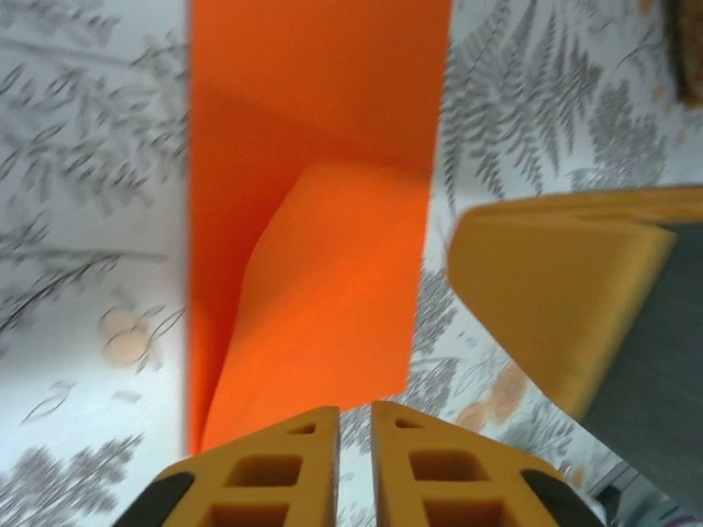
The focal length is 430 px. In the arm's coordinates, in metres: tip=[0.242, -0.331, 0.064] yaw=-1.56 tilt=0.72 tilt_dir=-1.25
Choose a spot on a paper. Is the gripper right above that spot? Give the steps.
Paper: pixel (319, 164)
Going straight down, the gripper lands at: (243, 345)
Offset right in the image: about 0.031 m
Offset up in the image: about 0.055 m
Image right, in the arm's axes = (cos(yaw), sin(yaw)) = (cos(-1.56), sin(-1.56)) = (0.011, -1.000)
Image up, in the arm's axes = (-sin(yaw), cos(yaw)) = (1.000, 0.011)
Move = offset right * image right + offset up * image up = 0.031 * (0.011, -1.000) + 0.055 * (1.000, 0.011) = (0.055, -0.030) m
Target = tip + move = (0.242, -0.331) + (0.055, -0.030) = (0.297, -0.361) m
Distance to move = sqrt(0.055^2 + (-0.030)^2) = 0.063 m
Lined up (within 0.02 m)? 0.063 >= 0.02, so no
